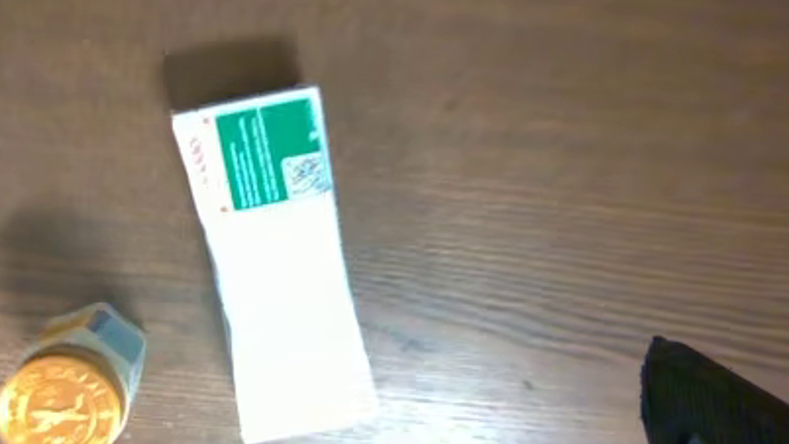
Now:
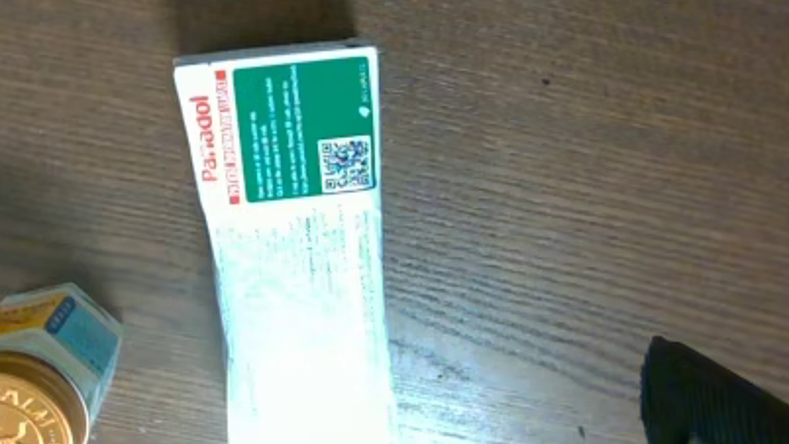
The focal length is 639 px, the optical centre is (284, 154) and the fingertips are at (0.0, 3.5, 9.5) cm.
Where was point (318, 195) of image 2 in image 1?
[287, 200]
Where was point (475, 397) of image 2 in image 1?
[437, 365]
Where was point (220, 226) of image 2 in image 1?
[214, 231]
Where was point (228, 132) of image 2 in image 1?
[215, 161]
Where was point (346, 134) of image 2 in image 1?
[302, 153]
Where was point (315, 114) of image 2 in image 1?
[277, 141]
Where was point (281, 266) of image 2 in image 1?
[264, 254]
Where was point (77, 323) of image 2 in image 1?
[111, 327]
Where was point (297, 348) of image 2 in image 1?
[284, 321]
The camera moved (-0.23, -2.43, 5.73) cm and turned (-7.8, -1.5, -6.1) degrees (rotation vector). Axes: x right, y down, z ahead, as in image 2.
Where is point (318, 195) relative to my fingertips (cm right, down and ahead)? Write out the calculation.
Match in image 1: (287, 200)
Lens distortion: small
Corrected for the turn = (287, 200) rotated by (7.8, 1.5, 6.1) degrees = (303, 114)
Shift in y = 114 - 195 = -81 px
Pixels from centre = 114 - 154 = -40 px
Depth = (focal length · move down - pixels from centre · move ahead) / shift = (639 · (-2.43) - (-40) · 5.73) / (-81) = (-1552.77 - (-229.2)) / (-81) = -1323.57 / (-81) = 16.3 cm
Right of the camera = (x - centre x) · depth / focal length = (318 - 284) · 16.3 / 639 = 0.9 cm
Down from the camera = (y - centre y) · depth / focal length = (195 - 154) · 16.3 / 639 = 1.0 cm
From the fingertips = (right, down, depth) - fingertips = (0.9, 1.0, 16.3) - (0.0, 3.5, 9.5) = (0.9, -2.5, 6.8) cm
Is that point where the fingertips would close? no
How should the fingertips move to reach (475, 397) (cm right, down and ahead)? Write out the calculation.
Match in image 1: (437, 365)
Lens distortion: small
Corrected for the turn = (437, 365) rotated by (7.8, 1.5, 6.1) degrees = (431, 288)
Shift in y = 288 - 397 = -109 px
Pixels from centre = 288 - 154 = 134 px
Depth = (focal length · move down - pixels from centre · move ahead) / shift = (639 · (-2.43) - 134 · 5.73) / (-109) = (-1552.77 - 767.82) / (-109) = -2320.59 / (-109) = 21.3 cm
Right of the camera = (x - centre x) · depth / focal length = (475 - 284) · 21.3 / 639 = 6.4 cm
Down from the camera = (y - centre y) · depth / focal length = (397 - 154) · 21.3 / 639 = 8.1 cm
From the fingertips = (right, down, depth) - fingertips = (6.4, 8.1, 21.3) - (0.0, 3.5, 9.5) = (6.4, 4.6, 11.8) cm
Is that point where the fingertips would close? no
